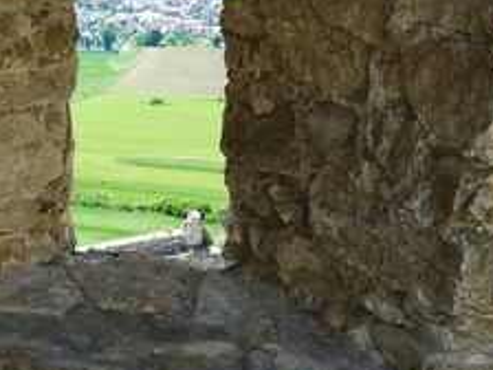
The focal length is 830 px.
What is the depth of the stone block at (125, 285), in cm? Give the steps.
Opposite edges: (70, 271), (196, 279)
Actual span ≈ 38.3 cm
Apparent span = √((196 - 70)² + (279 - 271)²) = 126 px
Depth = focal length × actual span / apparent span = 830 × 38.3 / 126 = 252.3 cm
